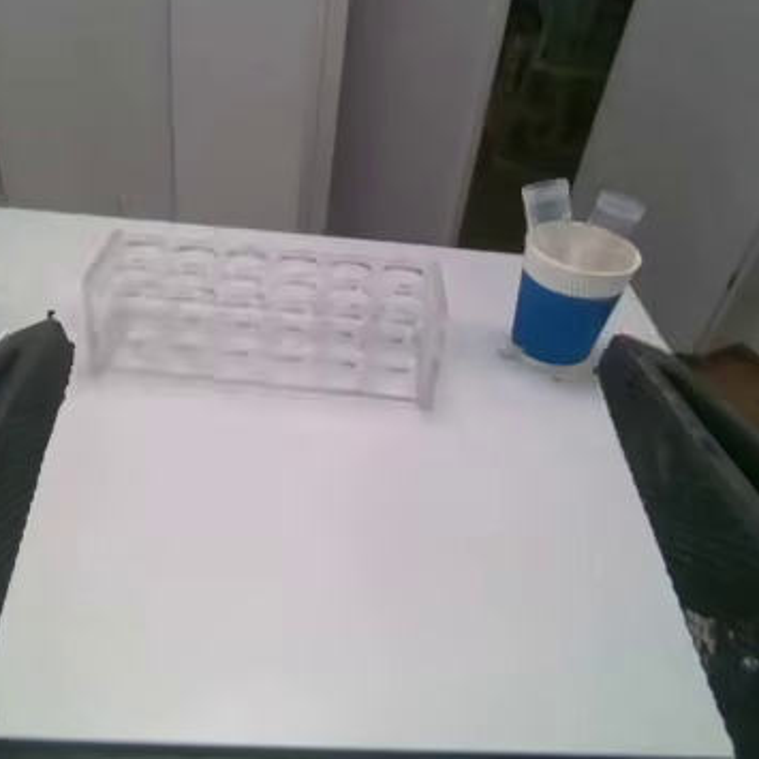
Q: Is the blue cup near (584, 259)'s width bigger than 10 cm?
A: no
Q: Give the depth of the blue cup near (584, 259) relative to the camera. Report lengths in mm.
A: 491
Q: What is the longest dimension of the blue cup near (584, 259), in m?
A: 0.103
